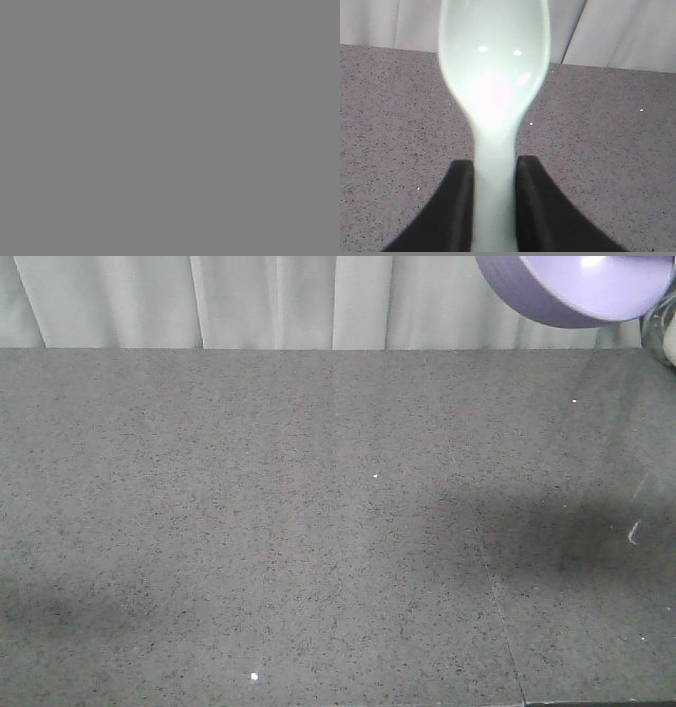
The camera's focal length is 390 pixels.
Q: How far off is the spoon at (495,64) from whoever took this picture?
1) 3 inches 2) 5 inches 3) 8 inches
A: 2
Q: What's the camera depth reading for point (450,74)?
1) 5 inches 2) 8 inches
A: 1
Q: Quick one: depth of point (562,81)?
1) 45 inches 2) 29 inches
A: 2
